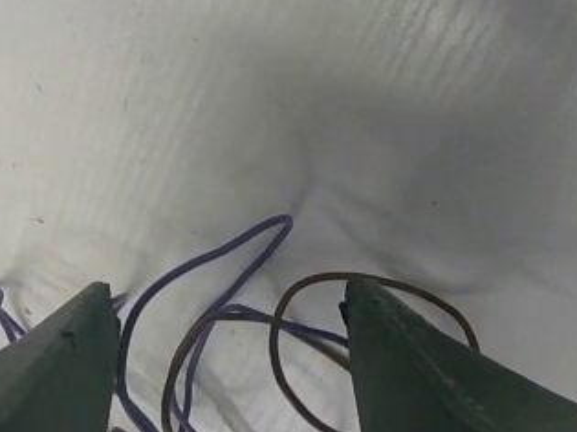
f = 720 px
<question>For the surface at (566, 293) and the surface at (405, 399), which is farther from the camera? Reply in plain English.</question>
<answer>Farther: the surface at (566, 293)</answer>
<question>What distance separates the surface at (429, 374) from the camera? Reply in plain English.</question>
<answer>9 cm, roughly.</answer>
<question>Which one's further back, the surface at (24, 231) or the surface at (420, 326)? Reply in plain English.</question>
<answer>The surface at (24, 231) is deeper.</answer>
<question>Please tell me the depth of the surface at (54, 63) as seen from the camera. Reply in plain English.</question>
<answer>Maybe 17 cm.</answer>
